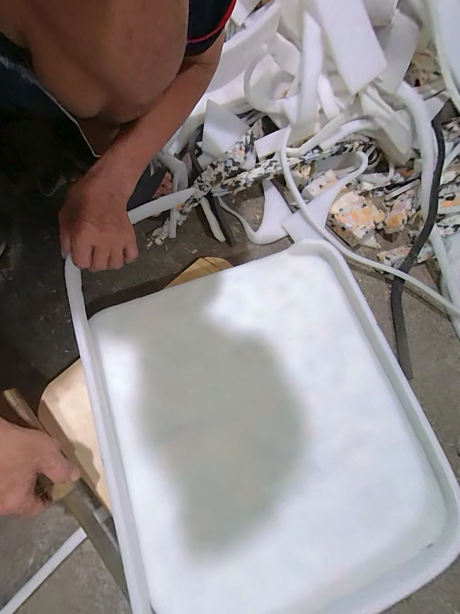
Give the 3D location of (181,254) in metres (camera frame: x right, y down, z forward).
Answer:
(-0.099, -0.109, 0.507)

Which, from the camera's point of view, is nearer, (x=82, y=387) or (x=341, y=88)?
(x=82, y=387)

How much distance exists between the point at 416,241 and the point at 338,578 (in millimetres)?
570

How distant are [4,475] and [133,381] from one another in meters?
0.163

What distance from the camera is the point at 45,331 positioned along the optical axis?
45.3 cm

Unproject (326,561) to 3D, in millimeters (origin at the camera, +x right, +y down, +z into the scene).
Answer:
(125, 330, 318)

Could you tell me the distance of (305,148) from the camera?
1.641ft

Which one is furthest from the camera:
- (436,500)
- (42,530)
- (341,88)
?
(341,88)

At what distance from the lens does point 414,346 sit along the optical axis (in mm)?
483

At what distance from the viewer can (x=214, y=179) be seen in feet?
1.655

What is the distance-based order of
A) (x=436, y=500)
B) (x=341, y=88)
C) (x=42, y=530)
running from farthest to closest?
(x=341, y=88) > (x=42, y=530) > (x=436, y=500)

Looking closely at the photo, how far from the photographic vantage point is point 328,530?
0.331 m

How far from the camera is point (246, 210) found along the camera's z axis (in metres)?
0.539

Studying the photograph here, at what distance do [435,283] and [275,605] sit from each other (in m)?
0.590

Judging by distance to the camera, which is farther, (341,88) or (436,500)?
(341,88)

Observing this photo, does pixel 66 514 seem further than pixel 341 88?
No

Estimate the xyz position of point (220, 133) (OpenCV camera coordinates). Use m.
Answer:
(-0.020, -0.360, 0.509)

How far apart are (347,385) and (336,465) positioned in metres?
0.114

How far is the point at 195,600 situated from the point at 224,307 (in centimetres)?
38.4

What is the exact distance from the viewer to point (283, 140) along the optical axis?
503mm

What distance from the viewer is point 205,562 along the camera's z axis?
1.060ft

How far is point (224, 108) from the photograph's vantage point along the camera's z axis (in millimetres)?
508

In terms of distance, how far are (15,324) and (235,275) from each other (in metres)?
0.418
